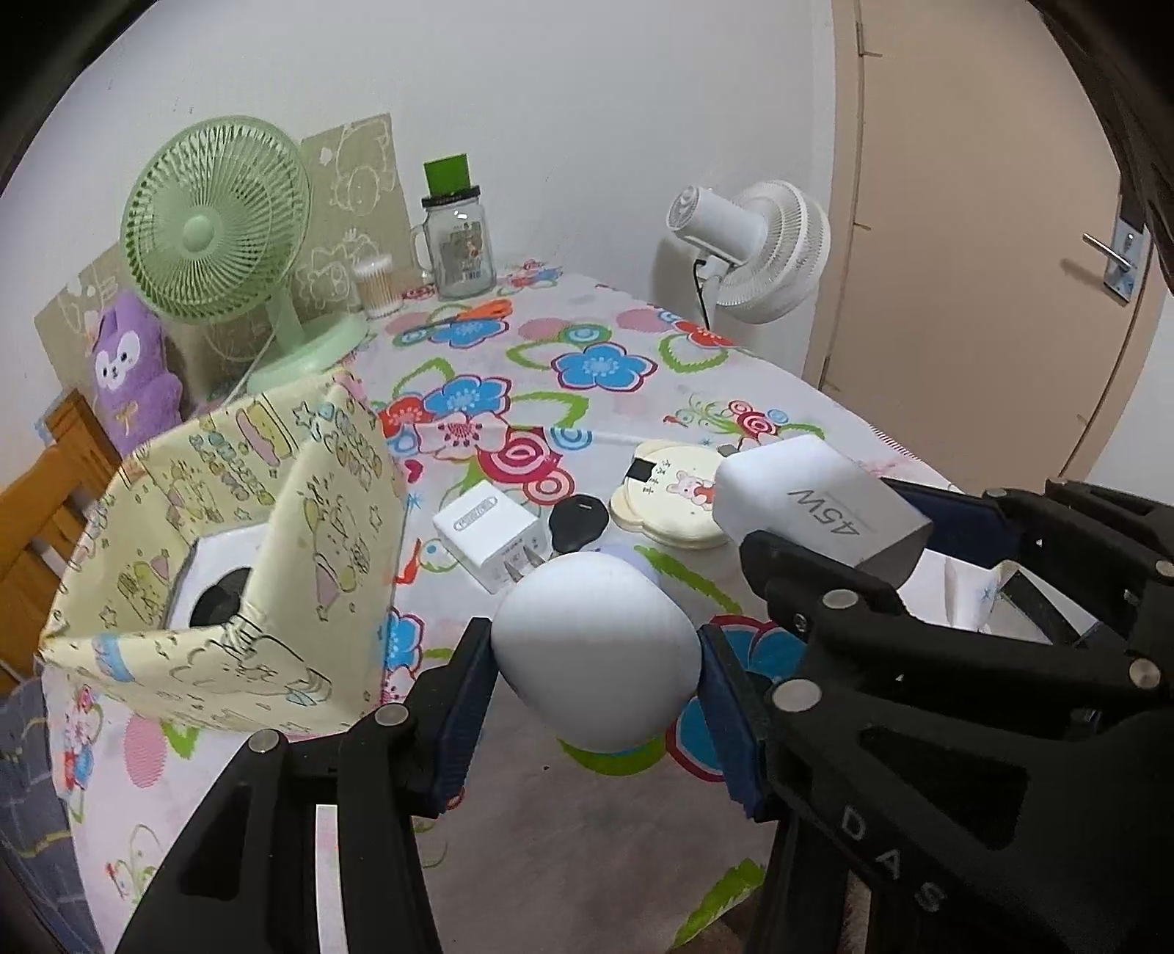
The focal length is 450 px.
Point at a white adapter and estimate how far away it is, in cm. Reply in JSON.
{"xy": [483, 528], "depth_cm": 21.5}
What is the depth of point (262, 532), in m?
0.242
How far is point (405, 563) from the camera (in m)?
0.233
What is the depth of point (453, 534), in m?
0.214
